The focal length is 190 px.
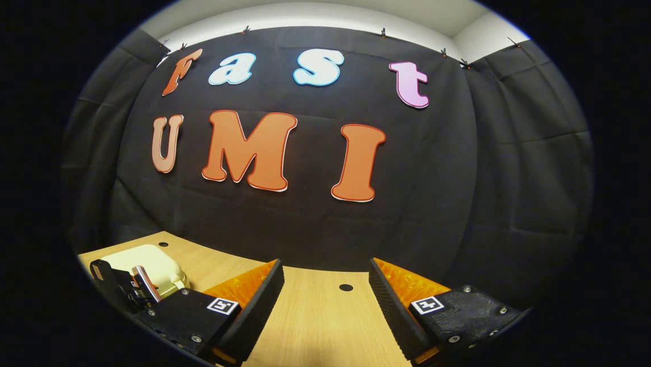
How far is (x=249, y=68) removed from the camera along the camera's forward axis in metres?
0.562

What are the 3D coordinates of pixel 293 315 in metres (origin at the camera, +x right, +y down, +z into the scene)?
(-0.090, 0.427, 0.399)

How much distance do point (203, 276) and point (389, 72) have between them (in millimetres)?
1104

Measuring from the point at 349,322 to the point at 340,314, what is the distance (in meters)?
0.047

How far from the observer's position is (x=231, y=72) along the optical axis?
0.560m

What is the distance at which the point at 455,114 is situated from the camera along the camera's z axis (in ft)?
1.994

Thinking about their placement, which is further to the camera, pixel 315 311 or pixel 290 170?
pixel 290 170

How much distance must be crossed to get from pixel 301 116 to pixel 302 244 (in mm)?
510

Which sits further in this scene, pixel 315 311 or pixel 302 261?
pixel 302 261

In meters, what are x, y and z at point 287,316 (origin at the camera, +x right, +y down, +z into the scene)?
(-0.107, 0.425, 0.391)

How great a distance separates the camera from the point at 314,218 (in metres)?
0.630

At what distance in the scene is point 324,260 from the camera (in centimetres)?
65.8

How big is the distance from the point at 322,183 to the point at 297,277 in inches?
16.34

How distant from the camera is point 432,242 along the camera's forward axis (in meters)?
0.671

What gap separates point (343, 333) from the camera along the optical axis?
1.113 ft

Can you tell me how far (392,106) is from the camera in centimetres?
60.0

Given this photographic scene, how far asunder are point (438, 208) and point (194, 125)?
1.042 m

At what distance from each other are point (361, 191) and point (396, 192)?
133 millimetres

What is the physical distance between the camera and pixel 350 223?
64.1 centimetres

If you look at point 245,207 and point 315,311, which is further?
point 245,207

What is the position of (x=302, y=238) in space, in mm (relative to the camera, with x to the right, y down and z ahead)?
(-82, 223, 640)
